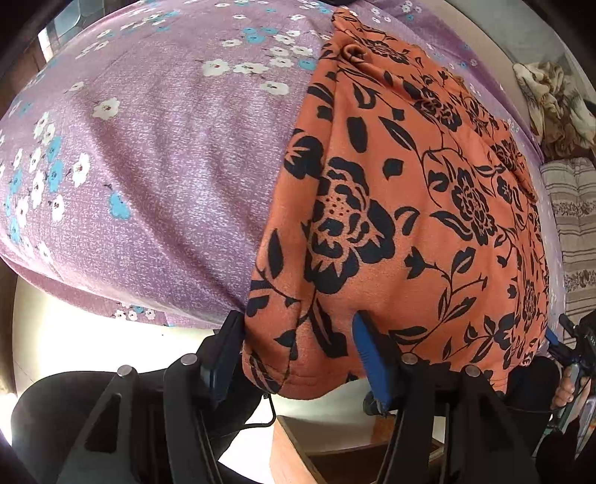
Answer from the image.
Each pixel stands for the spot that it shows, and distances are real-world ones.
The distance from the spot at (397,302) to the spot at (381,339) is 50 millimeters.
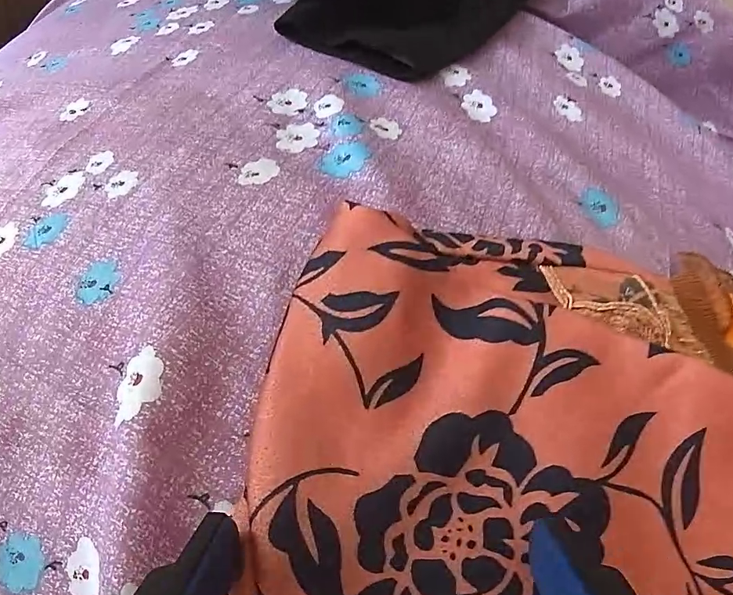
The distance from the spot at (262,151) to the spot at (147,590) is 198 millimeters.
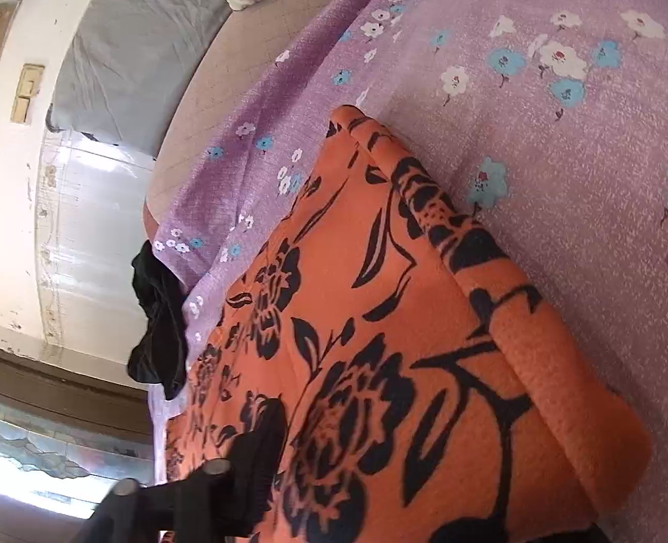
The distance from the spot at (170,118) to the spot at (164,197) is 174 millimeters.
